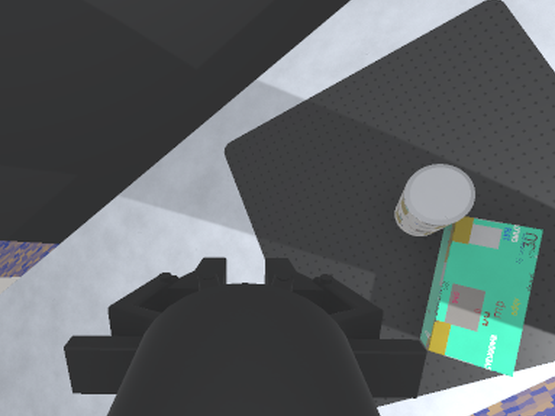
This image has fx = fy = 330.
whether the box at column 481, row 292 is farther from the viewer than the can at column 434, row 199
Yes.
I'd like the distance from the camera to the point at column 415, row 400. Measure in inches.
15.4 inches.
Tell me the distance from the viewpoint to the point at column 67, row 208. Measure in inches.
32.9 inches.
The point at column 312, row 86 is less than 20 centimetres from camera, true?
No.
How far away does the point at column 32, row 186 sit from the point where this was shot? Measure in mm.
703 millimetres.
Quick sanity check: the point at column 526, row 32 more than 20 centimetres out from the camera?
Yes.
